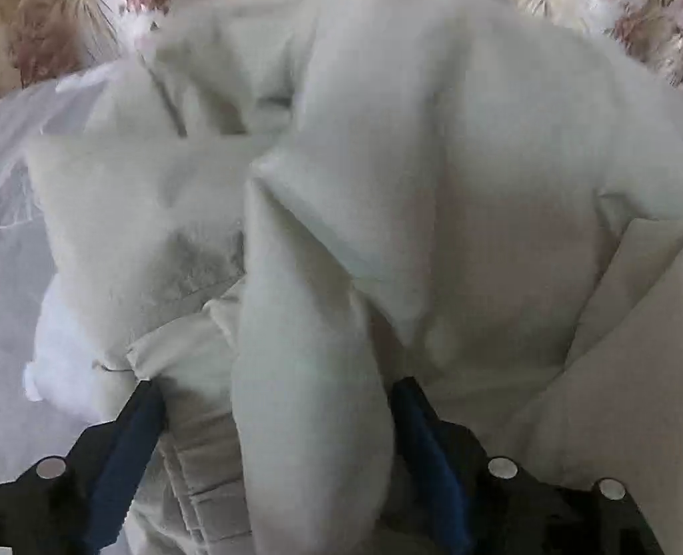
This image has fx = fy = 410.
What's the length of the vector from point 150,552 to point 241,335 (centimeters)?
Straight line: 7 centimeters.
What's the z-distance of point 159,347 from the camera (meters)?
Its depth is about 0.10 meters.
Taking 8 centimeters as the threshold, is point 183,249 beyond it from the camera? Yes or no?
Yes.
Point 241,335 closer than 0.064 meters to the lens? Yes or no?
No.
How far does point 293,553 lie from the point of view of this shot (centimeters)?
Roughly 7 centimeters.
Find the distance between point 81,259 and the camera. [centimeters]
Depth: 10 centimeters.
